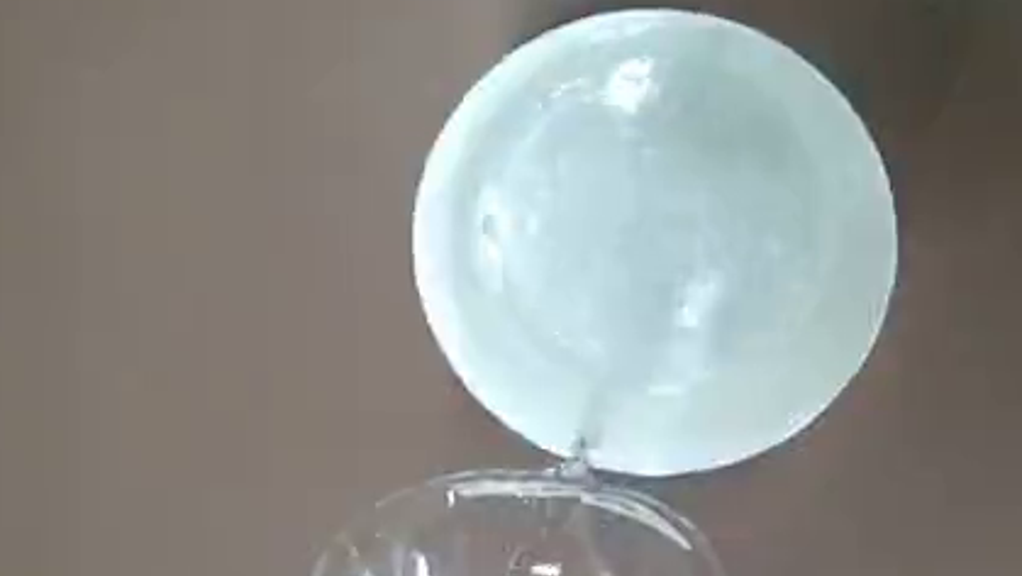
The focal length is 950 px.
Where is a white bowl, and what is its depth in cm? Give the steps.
Position in the image: (654, 216)
Edge pixels: (415, 242), (893, 242)
Span in the image = 893 − 415 = 478 px
Real span ≈ 11.7 cm
Distance from the camera = focal length × real span / span in the image = 950 × 11.7 / 478 = 23.3 cm
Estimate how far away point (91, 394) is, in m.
0.322
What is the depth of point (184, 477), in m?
0.333
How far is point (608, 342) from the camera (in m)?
0.269
